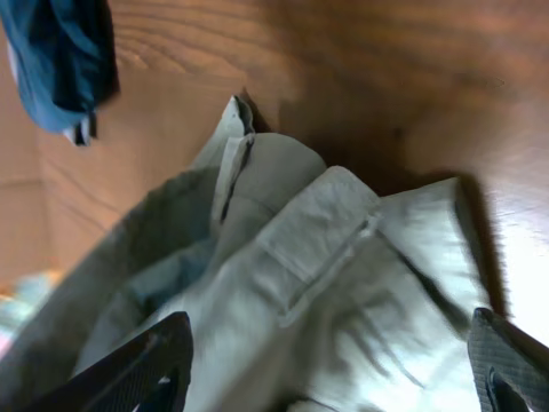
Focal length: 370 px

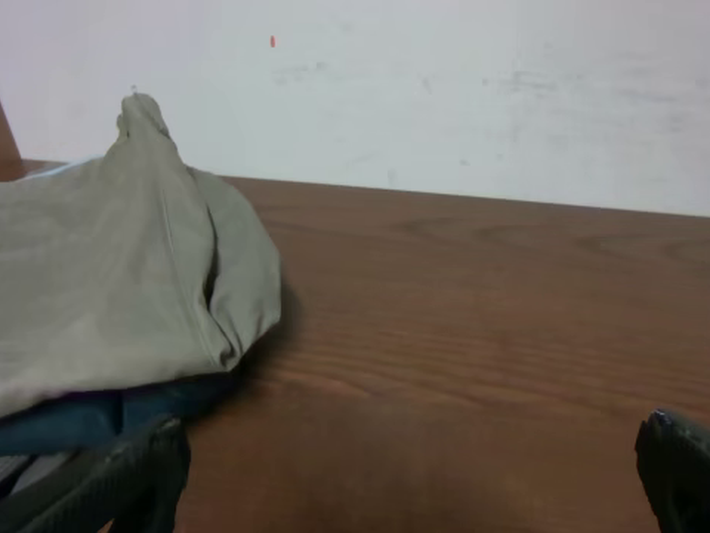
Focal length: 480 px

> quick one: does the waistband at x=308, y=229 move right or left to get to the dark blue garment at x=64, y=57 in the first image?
left
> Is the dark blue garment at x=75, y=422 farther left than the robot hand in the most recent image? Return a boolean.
true
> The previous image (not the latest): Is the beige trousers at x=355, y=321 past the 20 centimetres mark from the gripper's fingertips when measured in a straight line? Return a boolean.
false
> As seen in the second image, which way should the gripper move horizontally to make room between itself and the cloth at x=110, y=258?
right
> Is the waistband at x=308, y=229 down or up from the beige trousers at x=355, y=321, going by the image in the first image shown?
up
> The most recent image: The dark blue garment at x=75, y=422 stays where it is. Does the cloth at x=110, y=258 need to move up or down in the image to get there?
down
